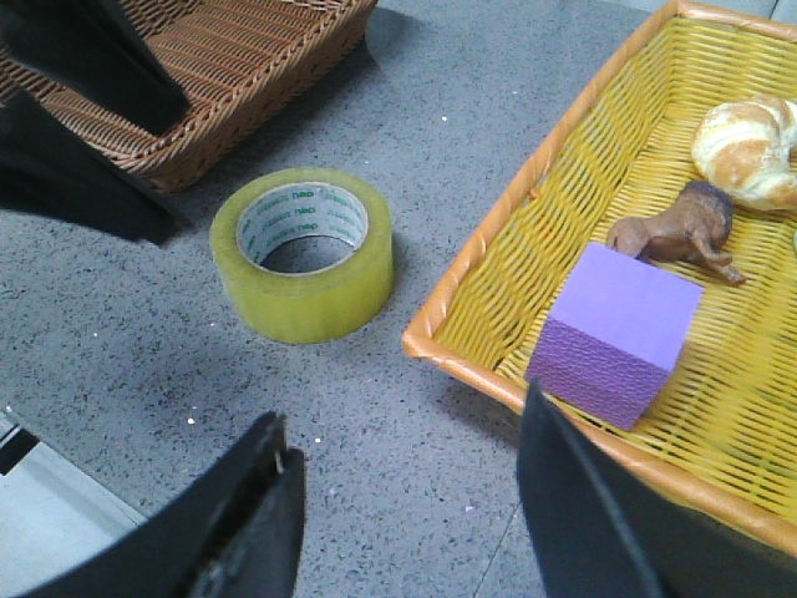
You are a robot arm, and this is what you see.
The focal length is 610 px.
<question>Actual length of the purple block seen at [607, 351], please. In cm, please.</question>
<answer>Approximately 8.2 centimetres.</answer>
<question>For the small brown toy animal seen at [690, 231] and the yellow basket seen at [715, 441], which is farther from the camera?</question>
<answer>The small brown toy animal.</answer>
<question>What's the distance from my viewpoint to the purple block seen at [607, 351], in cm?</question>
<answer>Approximately 28.9 centimetres.</answer>
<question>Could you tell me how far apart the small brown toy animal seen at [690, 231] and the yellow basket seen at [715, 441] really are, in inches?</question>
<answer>Approximately 5.1 inches.</answer>
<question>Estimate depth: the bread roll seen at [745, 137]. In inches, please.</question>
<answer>Approximately 16.0 inches.</answer>
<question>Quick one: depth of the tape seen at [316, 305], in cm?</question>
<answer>Approximately 35.2 centimetres.</answer>
